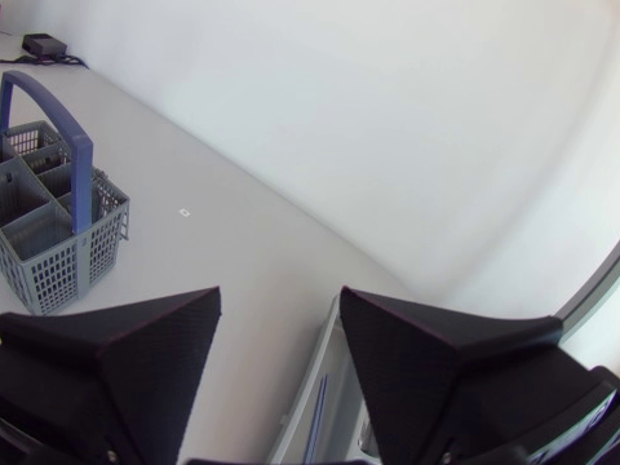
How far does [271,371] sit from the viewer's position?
358 mm

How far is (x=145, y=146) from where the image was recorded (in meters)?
0.561

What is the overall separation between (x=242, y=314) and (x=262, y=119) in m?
0.474

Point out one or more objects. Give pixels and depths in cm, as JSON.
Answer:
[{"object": "basket", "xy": [45, 212], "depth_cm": 20.5}]

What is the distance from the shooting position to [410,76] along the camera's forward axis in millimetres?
549

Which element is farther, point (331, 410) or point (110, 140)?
point (110, 140)

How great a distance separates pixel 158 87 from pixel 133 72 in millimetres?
121

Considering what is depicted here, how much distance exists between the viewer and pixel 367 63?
559mm

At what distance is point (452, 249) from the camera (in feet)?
2.281

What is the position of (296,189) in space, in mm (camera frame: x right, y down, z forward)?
(-33, -108, 728)

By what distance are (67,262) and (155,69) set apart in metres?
0.694

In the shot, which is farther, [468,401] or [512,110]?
[512,110]

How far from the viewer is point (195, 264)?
42.2cm

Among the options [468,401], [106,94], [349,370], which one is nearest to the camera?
[468,401]

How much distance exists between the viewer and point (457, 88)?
0.532 metres

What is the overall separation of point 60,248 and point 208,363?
0.215 metres

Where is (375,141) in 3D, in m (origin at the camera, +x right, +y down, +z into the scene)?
(0.150, -0.204, 0.632)

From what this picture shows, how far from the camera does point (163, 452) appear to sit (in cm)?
6.1
